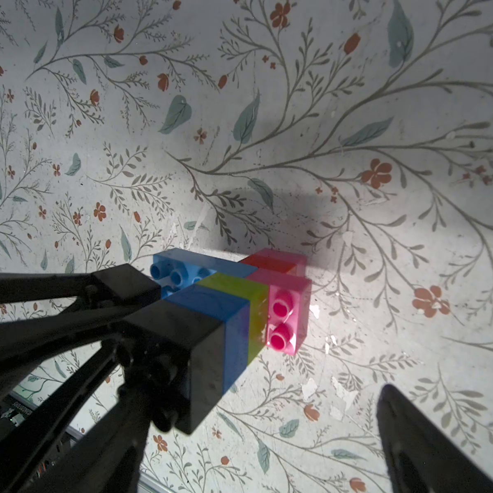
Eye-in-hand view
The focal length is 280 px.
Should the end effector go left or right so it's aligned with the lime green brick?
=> Left.
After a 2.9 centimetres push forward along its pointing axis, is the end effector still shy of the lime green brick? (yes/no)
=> Yes.
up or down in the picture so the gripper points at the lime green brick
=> The answer is up.
